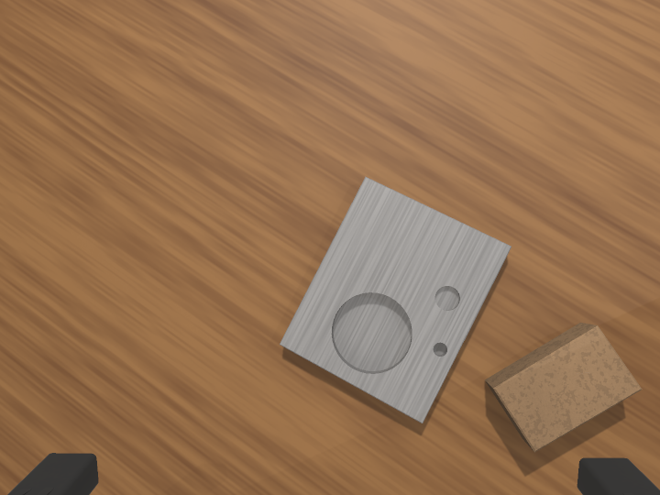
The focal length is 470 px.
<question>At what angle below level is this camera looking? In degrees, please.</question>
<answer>81 degrees.</answer>
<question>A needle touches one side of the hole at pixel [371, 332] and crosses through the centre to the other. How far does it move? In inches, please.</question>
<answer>1.6 inches.</answer>
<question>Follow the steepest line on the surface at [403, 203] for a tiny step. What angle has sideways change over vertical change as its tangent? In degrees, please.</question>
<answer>90 degrees.</answer>
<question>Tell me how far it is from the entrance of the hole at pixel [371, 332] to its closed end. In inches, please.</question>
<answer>0.3 inches.</answer>
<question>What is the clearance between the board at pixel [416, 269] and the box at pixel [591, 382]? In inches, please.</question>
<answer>0.8 inches.</answer>
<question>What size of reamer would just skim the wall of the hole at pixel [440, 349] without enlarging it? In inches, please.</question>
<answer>0.3 inches.</answer>
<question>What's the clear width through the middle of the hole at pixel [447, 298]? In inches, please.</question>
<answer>0.5 inches.</answer>
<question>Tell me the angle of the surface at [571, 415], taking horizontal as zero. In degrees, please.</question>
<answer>0 degrees.</answer>
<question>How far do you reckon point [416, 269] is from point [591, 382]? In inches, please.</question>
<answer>3.8 inches.</answer>
